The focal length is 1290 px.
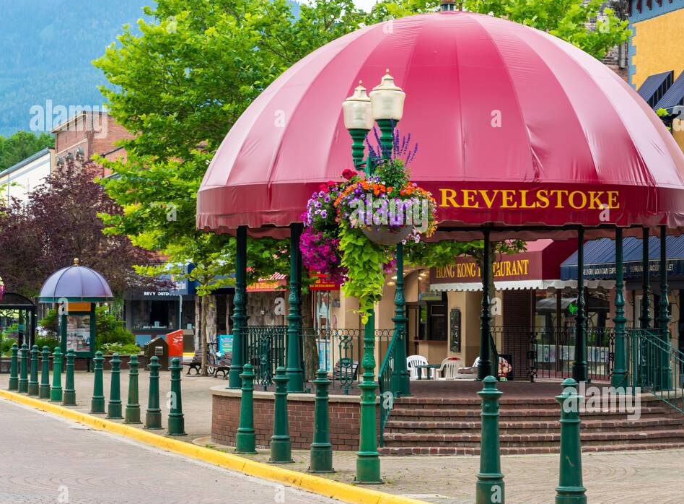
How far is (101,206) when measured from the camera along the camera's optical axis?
52.4 metres

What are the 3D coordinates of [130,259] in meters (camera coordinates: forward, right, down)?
(51.03, -8.34, 0.30)

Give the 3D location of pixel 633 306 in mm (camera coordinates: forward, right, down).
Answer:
(32165, 7350, 1373)

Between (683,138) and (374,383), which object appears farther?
(683,138)

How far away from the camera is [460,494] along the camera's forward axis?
12779mm

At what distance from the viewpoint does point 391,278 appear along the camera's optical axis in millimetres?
42535

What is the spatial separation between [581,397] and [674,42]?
15.3 meters

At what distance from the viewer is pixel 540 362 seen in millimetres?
30965

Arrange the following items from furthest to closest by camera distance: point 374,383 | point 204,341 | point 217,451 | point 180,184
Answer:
1. point 204,341
2. point 180,184
3. point 217,451
4. point 374,383

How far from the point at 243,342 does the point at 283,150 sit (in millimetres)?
3263

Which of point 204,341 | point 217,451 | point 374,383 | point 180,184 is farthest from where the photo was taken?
point 204,341

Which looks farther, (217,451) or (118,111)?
(118,111)

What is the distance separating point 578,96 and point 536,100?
74 cm

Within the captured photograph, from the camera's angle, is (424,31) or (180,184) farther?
(180,184)

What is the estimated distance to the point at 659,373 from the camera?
20150 mm

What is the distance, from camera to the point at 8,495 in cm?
1304

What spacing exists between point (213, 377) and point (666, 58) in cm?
1899

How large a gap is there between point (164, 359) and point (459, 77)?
29.3 metres

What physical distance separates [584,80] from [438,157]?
2999 millimetres

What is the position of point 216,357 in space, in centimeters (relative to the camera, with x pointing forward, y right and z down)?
(4392, -428, 357)

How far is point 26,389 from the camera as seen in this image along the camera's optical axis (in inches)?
1297

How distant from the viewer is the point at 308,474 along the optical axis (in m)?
14.5

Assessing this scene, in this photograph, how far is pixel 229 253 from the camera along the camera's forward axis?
32.8 metres
